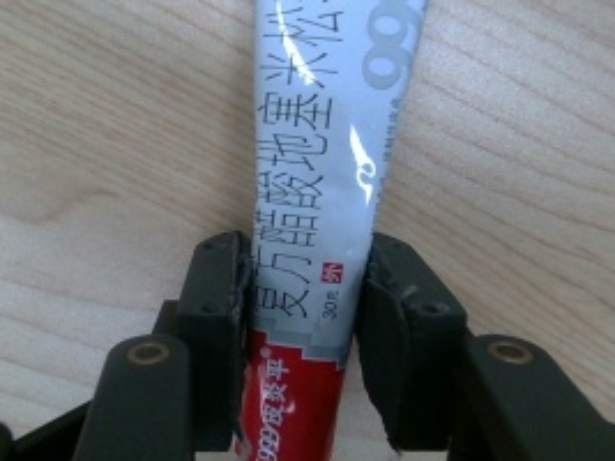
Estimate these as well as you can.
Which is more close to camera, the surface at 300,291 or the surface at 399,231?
the surface at 300,291
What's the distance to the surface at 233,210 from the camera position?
103mm
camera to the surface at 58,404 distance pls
112mm
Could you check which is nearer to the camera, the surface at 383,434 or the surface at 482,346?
the surface at 482,346
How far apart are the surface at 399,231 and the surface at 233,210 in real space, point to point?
35mm
